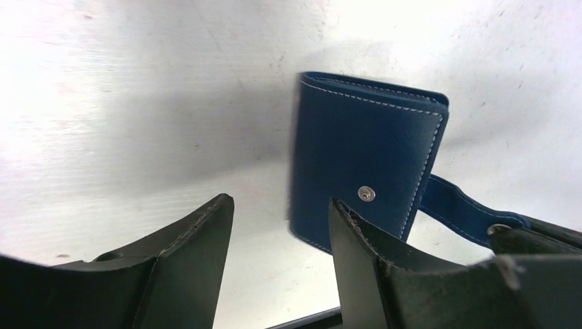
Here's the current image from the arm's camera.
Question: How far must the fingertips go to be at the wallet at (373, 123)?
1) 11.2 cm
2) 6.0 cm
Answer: 2)

